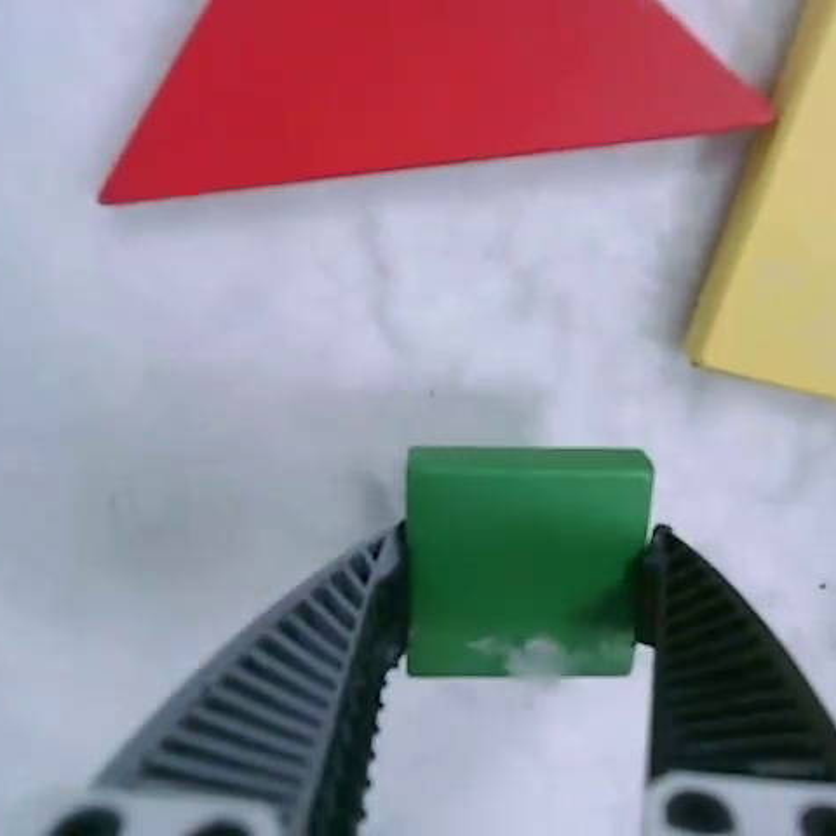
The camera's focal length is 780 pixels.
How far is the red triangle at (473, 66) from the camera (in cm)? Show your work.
Actual size: about 7.3 cm
Edge pixels: (148, 105), (700, 39)
Apparent size = sqrt((700 - 148)^2 + (105 - 39)^2) = 556 px
Depth = focal length * actual size / apparent size = 780 * 7.3 / 556 = 10.2 cm
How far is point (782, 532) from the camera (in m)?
0.14
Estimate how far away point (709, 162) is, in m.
0.12
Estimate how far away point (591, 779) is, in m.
0.17
